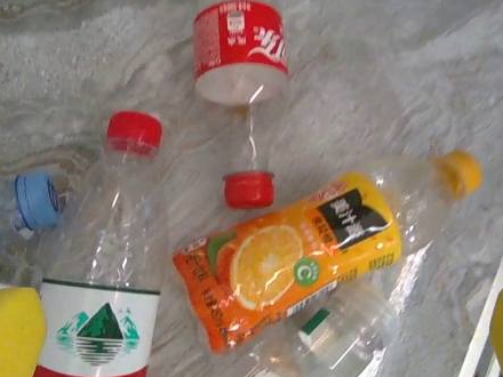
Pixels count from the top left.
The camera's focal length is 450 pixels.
Does moving the mountain label @ (101,329) to the image centre require decreasing its x-coordinate?
Answer: no
To list the mountain label @ (101,329) after the orange-label juice bottle @ (289,259) when naming things across the image from one edge to the other, which edge, right or left, do you begin at?
Answer: right
